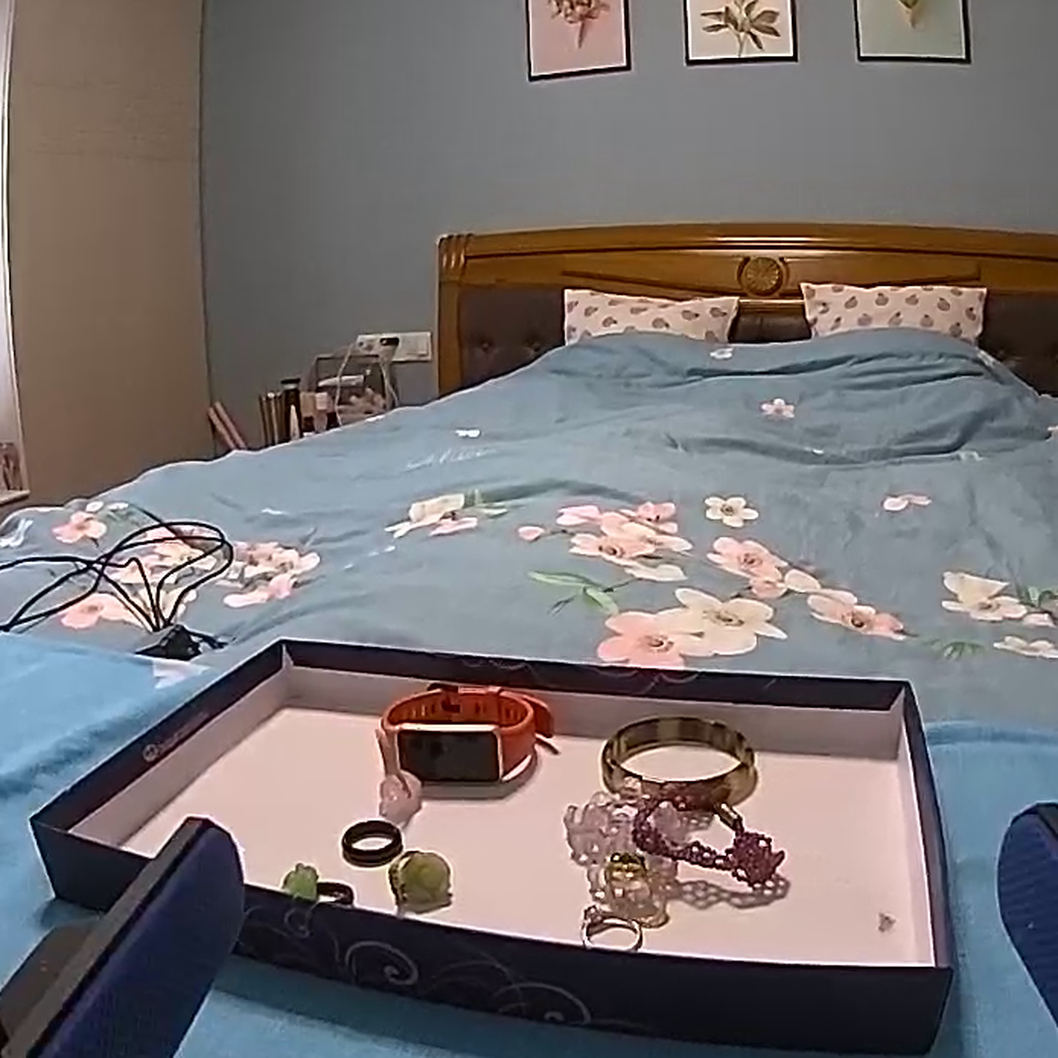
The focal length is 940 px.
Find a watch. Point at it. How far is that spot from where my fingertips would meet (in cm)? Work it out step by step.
Where the fingertips would meet: pixel (623, 823), depth ≈ 12.9 cm
Watch: pixel (445, 731), depth ≈ 35.8 cm
Forward = object depth − fingertip depth = 35.8 − 12.9 = 22.9 cm
Right of the fingertips ≈ -6.7 cm
Down from the fingertips ≈ 2.8 cm
Straight-line distance = √(forward² + right² + down²) = √(22.9² + (-6.7)² + 2.8²) = 24.0 cm
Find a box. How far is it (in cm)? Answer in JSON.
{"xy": [868, 819], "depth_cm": 33.5}
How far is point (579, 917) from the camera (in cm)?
28.5
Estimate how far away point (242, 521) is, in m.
1.15
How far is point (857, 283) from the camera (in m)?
2.15
